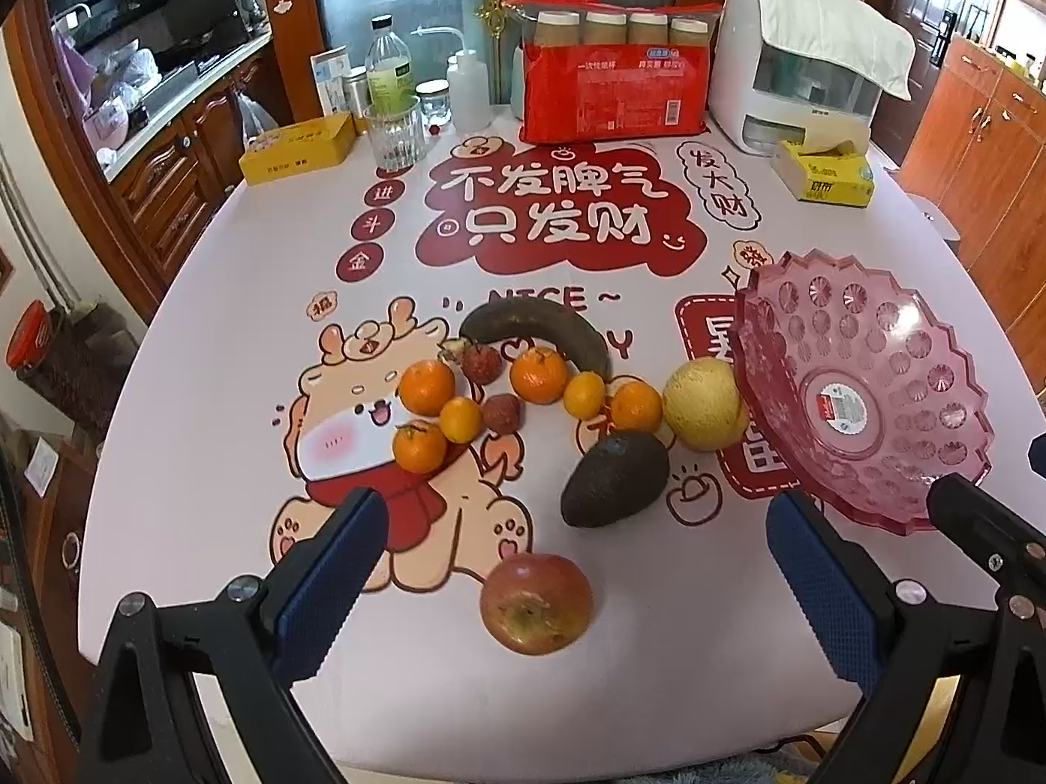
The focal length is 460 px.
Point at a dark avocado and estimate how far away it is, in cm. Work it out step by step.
Position in the image: (618, 478)
Opposite edges: (560, 505), (667, 452)
Span in pixels = √((667 - 560)² + (505 - 452)²) = 119 px
Real span ≈ 8.0 cm
Distance = focal length · real span / span in pixels = 460 · 8.0 / 119 = 30.9 cm
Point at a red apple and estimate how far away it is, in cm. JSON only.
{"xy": [535, 600], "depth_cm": 23.4}
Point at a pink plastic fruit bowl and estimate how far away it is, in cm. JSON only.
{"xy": [864, 393], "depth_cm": 38.2}
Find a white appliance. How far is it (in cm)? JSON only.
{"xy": [810, 95], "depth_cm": 54.2}
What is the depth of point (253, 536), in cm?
28.6
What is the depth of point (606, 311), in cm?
43.0
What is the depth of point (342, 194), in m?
0.543
